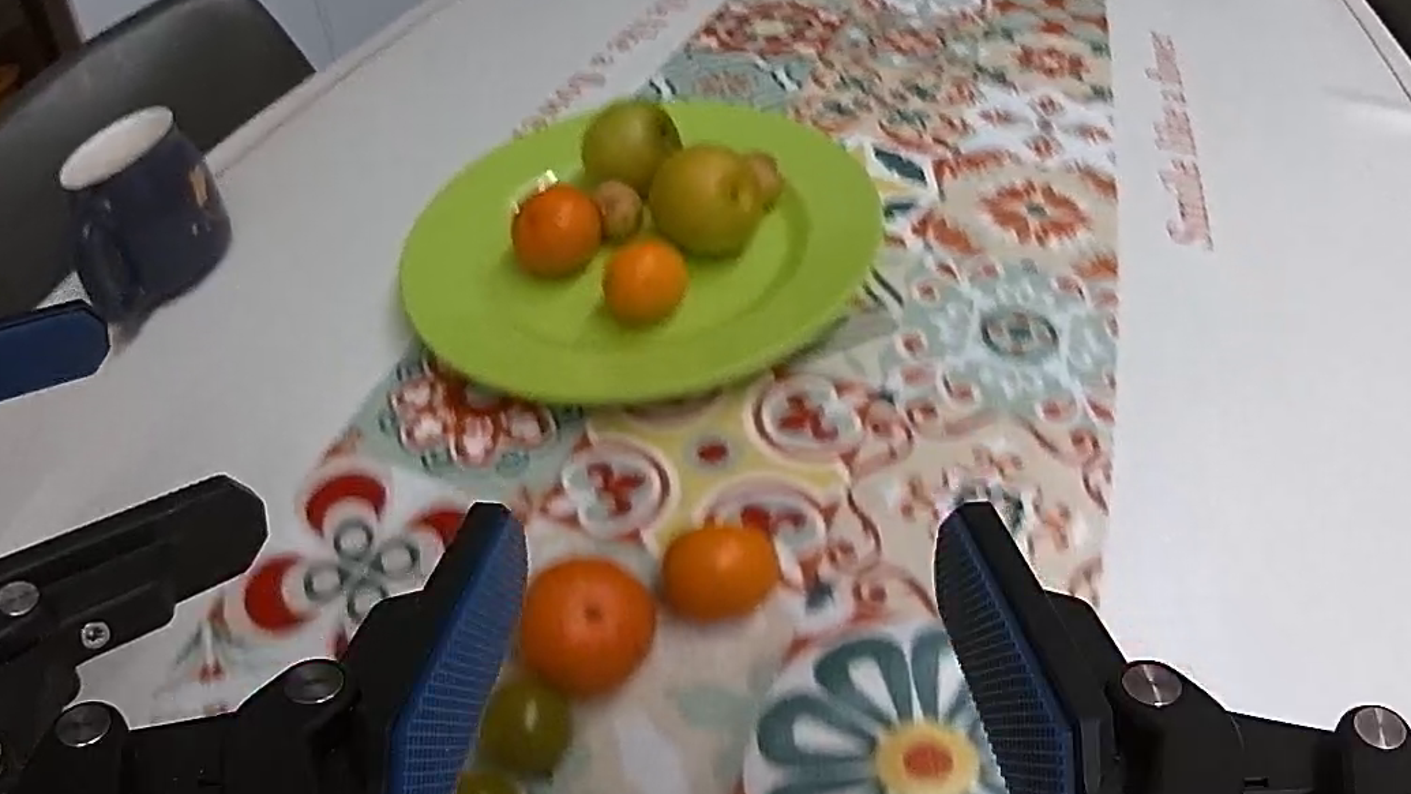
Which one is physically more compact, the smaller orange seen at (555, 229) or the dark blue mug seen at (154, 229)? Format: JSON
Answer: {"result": "smaller orange"}
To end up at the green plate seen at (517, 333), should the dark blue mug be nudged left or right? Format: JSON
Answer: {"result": "right"}
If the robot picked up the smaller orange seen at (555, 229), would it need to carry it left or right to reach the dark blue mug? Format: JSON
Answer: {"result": "left"}
